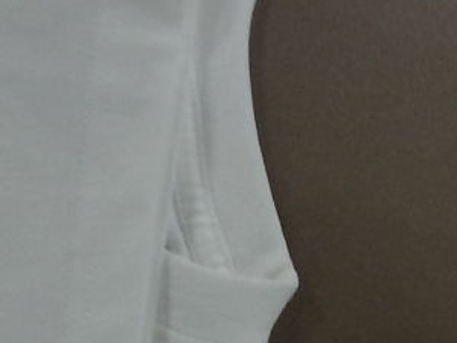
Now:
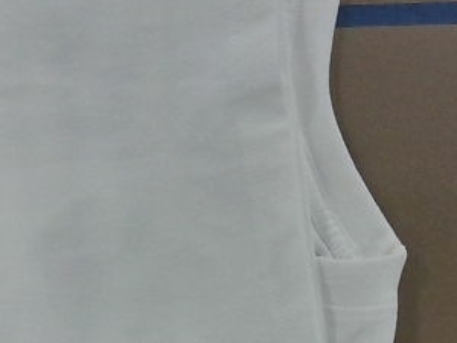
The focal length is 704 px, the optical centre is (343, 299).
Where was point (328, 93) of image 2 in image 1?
[247, 25]
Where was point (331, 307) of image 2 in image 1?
[166, 331]
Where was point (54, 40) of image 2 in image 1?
out of view
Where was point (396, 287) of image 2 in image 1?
[270, 329]
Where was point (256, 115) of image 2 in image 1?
[132, 14]
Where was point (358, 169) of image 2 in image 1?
[261, 145]
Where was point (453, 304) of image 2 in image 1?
out of view
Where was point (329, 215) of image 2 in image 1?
[202, 196]
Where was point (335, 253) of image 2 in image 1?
[195, 254]
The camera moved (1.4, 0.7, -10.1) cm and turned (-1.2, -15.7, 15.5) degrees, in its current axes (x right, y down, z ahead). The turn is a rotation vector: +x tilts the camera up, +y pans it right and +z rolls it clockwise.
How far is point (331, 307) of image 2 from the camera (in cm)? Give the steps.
Same point in image 1: (166, 331)
Lens distortion: small
With the camera's turn undone = (166, 331) rotated by (1.2, 15.7, -15.5) degrees = (373, 335)
Parallax in x = 373 - 331 = 42 px
Pixels from centre = 373 - 343 = 30 px
Depth = (focal length · move right - pixels from centre · move ahead) / parallax = (704 · 1.4 - 30 · (-10.1)) / 42 = (985.6 - (-303)) / 42 = 1288.6 / 42 = 30.7 cm
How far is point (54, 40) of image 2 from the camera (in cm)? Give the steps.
Same point in image 1: out of view, so can't triangulate
Depth by eye ≈ 32.6 cm
